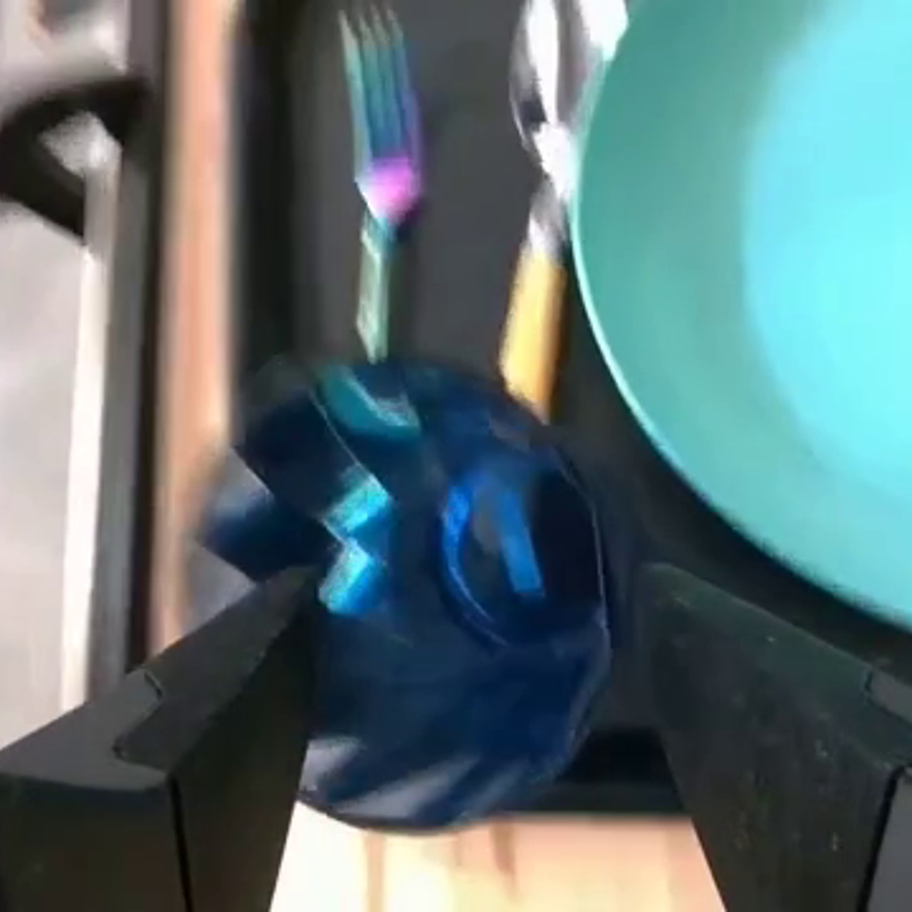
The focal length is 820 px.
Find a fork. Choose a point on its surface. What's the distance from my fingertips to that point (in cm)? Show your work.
Where the fingertips would meet: pixel (489, 606), depth ≈ 11.0 cm
Fork: pixel (388, 165), depth ≈ 29.7 cm
Ahead = object depth − fingertip depth = 29.7 − 11.0 = 18.7 cm
Right of the fingertips ≈ -1.9 cm
Down from the fingertips ≈ -12.7 cm
Distance = √(ahead² + right² + down²) = √(18.7² + (-1.9)² + (-12.7)²) = 22.7 cm
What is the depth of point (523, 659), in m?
0.128
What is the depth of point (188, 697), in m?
0.068
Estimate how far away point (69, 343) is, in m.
1.603
